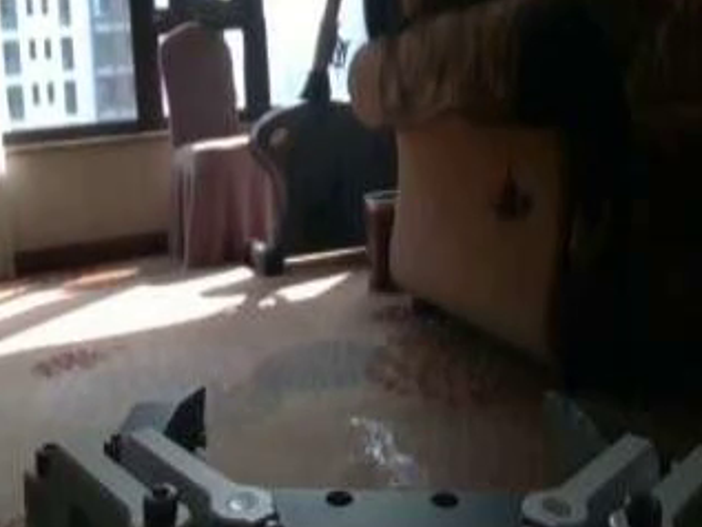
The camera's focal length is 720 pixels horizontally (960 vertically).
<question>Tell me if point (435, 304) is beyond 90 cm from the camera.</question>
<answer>yes</answer>
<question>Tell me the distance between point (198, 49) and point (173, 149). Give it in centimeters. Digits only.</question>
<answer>42.8</answer>
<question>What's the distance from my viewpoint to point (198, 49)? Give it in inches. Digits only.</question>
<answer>143.6</answer>
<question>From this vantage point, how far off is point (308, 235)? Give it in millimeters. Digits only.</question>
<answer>3131</answer>
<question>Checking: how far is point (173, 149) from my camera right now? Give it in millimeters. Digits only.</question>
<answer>3536</answer>
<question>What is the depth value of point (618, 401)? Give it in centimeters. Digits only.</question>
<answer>151.4</answer>
